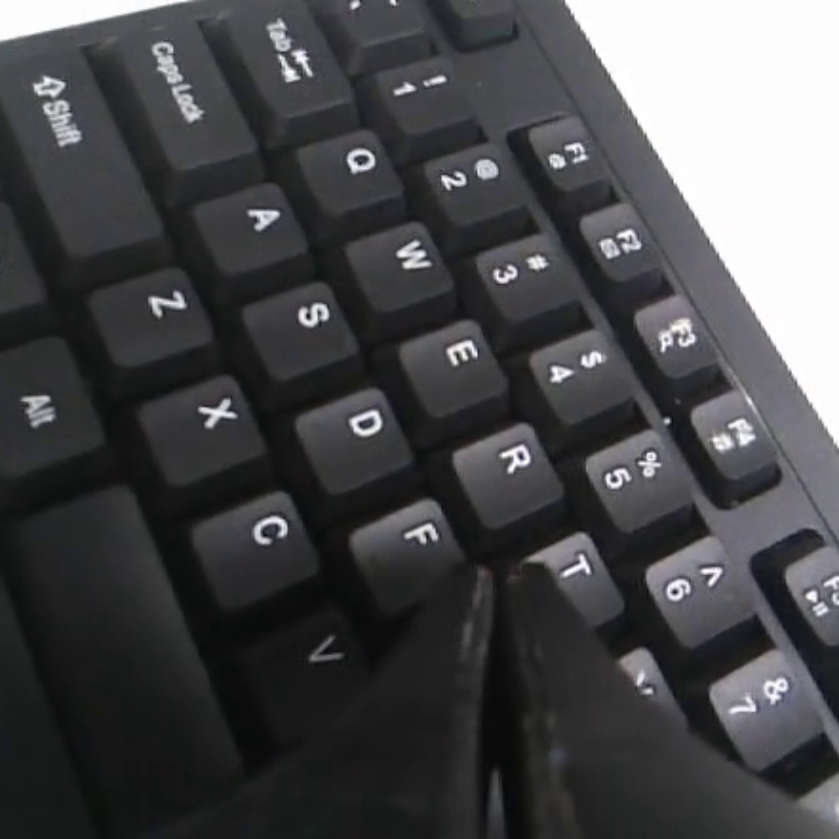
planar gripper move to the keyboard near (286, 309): Left: 3.1 centimetres; up: 3.9 centimetres
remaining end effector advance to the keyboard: 3.9 centimetres
